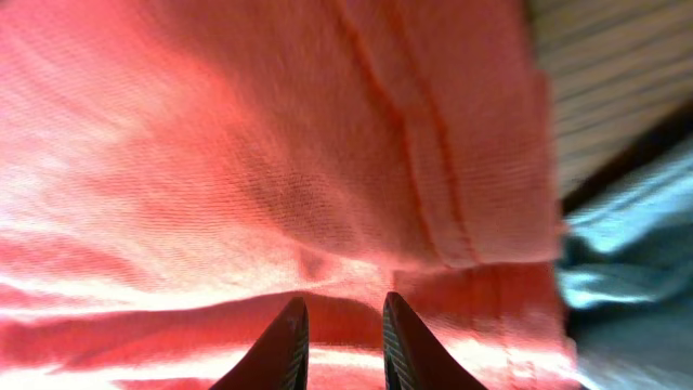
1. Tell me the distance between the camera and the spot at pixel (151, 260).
It's roughly 0.099 meters from the lens.
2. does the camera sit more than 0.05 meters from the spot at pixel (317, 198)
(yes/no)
yes
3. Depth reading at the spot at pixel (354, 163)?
It's about 0.073 meters away.
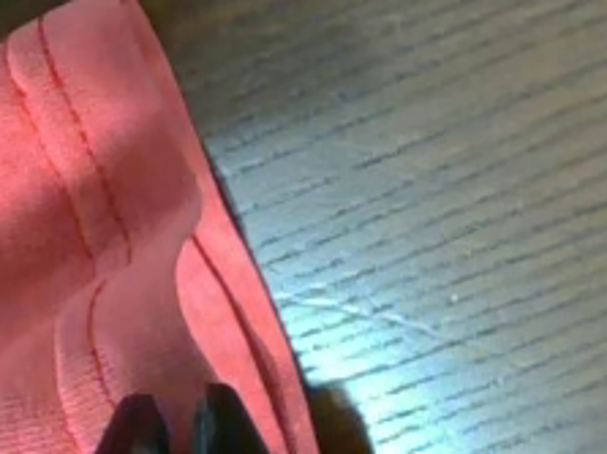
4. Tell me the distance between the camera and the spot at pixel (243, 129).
It's roughly 0.146 meters from the lens.
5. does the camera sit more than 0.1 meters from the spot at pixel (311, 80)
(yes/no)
yes
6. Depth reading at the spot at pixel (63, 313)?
It's about 0.141 meters away.
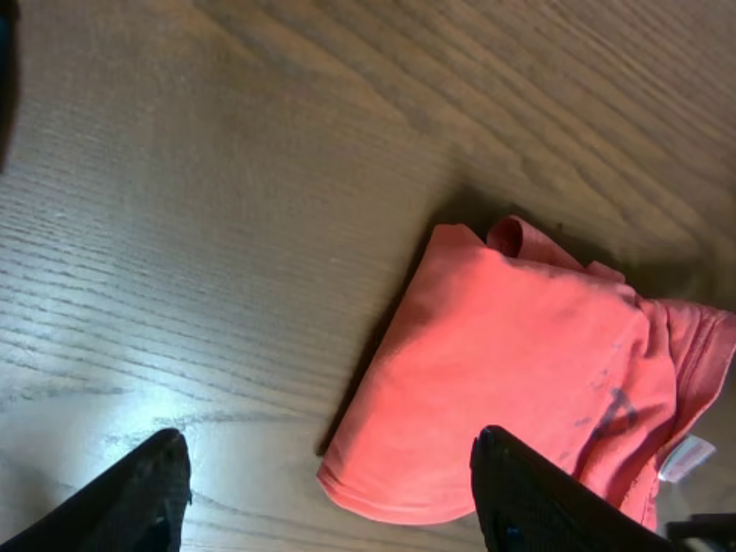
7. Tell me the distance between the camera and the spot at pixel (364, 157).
It's roughly 0.269 meters from the lens.
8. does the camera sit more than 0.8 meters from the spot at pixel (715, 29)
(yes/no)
no
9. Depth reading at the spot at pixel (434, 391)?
It's about 0.278 meters away.
